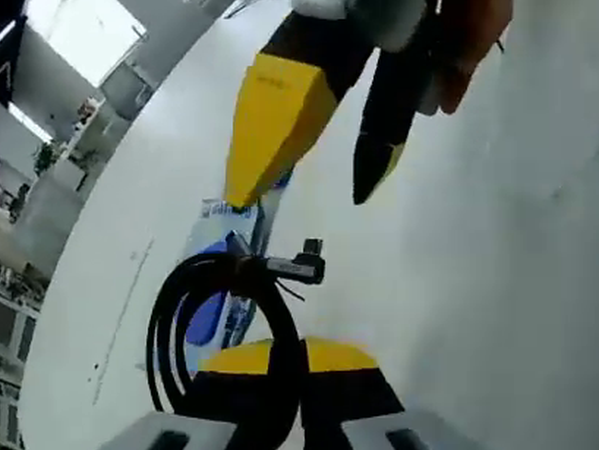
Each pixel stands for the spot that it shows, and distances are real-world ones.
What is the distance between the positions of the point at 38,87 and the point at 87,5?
2758 mm

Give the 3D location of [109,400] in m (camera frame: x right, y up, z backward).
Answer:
(-0.264, -0.255, -0.323)

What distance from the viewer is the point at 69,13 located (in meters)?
2.224

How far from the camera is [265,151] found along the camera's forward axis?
0.087 m

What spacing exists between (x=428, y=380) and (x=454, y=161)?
0.171 meters

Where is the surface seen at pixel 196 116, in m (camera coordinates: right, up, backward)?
(-0.214, 0.224, -0.591)

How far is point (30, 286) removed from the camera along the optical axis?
6.372ft

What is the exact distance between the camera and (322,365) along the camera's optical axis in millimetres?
92

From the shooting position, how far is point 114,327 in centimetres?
39.2

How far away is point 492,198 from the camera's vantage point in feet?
0.655

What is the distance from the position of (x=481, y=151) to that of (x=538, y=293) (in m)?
0.126

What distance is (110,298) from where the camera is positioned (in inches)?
17.26

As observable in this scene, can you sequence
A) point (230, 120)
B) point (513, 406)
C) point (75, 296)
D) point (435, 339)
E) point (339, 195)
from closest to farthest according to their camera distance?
point (513, 406)
point (435, 339)
point (339, 195)
point (230, 120)
point (75, 296)

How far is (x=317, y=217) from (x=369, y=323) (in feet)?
0.372

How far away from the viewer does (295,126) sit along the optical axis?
0.275ft

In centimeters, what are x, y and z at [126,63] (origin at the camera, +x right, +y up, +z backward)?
(-165.5, 151.8, -232.2)

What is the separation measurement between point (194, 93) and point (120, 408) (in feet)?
2.295

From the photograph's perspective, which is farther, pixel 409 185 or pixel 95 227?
pixel 95 227

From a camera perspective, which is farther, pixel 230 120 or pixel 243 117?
pixel 230 120

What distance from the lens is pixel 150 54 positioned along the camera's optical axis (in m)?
2.589

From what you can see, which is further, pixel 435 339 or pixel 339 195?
pixel 339 195

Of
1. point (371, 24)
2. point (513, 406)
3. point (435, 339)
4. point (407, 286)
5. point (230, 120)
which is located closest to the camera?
point (371, 24)

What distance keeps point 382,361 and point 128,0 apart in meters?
3.319
